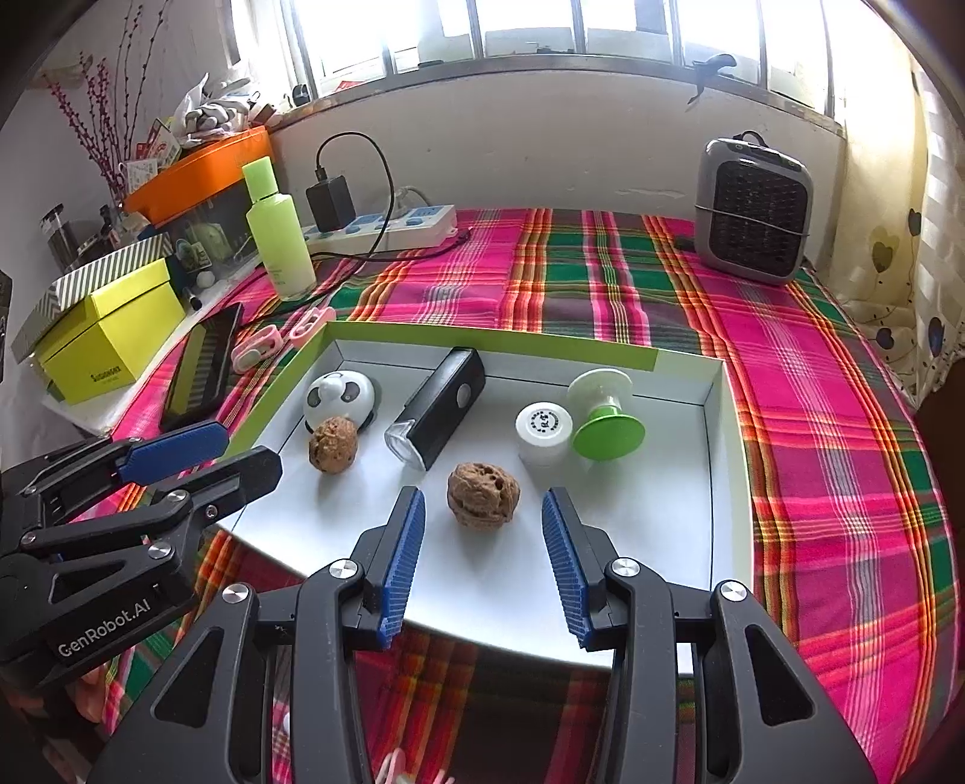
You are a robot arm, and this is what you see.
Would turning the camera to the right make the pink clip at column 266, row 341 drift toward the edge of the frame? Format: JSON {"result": "yes"}
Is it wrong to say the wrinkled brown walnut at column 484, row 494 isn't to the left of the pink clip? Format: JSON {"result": "no"}
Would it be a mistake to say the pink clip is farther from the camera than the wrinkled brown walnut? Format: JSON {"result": "no"}
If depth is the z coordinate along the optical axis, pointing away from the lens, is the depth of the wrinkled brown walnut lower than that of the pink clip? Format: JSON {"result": "yes"}
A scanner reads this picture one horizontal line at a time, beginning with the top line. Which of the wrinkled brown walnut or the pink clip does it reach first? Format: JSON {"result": "the pink clip"}
